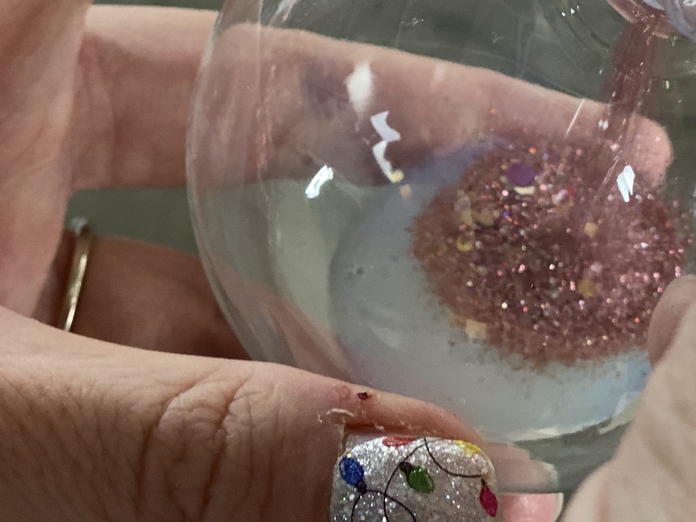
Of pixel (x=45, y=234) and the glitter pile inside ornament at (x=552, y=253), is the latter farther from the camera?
nope

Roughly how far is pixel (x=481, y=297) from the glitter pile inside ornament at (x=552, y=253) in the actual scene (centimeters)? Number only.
1.1

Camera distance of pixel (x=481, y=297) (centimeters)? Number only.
27.8

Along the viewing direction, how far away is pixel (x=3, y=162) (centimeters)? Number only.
37.3

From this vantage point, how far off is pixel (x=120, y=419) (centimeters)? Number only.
26.6

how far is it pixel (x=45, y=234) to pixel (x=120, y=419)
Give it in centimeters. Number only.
12.6

